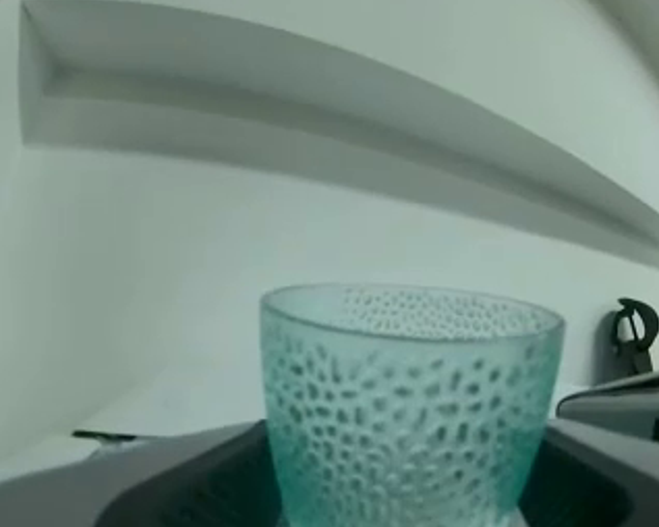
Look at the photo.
Q1. Give a pixel on the cup, and its distance along the optical axis in cm.
A1. (409, 445), 4.9 cm

Q2. Given the surface at (386, 17) and the surface at (452, 108), return the one closer to the camera.
A2. The surface at (386, 17).

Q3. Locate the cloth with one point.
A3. I can't see the cloth here.

